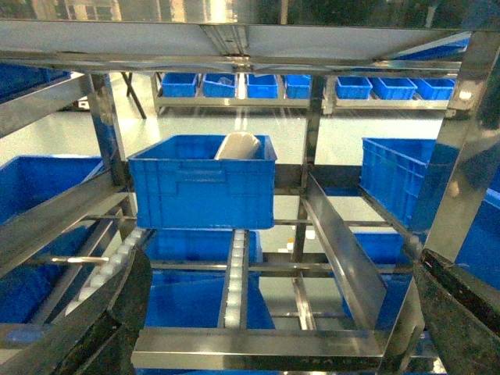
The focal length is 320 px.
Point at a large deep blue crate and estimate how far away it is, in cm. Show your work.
Location: (186, 189)
Opposite edges: (134, 182), (273, 182)
Size in the image = 273 - 134 = 139 px
Actual size ~ 30.1 cm
Depth = focal length * actual size / size in the image = 320 * 30.1 / 139 = 69.3 cm
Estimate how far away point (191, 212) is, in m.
0.699
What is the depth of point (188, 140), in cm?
105.5
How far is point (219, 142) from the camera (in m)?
1.057
